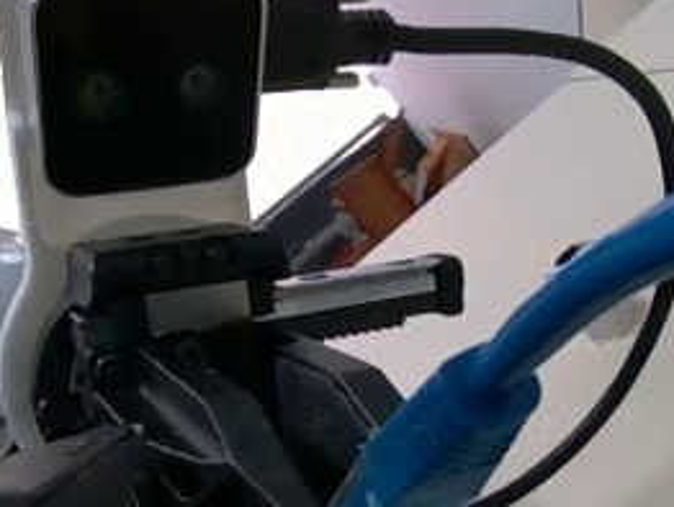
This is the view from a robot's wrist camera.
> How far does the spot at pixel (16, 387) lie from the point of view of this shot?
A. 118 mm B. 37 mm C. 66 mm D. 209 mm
D
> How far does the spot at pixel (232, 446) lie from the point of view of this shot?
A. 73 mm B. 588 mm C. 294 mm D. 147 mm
D
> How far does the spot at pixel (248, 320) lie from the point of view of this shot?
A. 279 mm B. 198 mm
B
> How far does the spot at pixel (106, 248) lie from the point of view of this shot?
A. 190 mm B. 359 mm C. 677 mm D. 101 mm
A
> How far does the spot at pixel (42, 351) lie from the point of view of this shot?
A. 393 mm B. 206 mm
B
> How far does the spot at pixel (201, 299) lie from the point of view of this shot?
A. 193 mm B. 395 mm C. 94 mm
A
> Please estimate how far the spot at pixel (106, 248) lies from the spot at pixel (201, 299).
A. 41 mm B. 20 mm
B
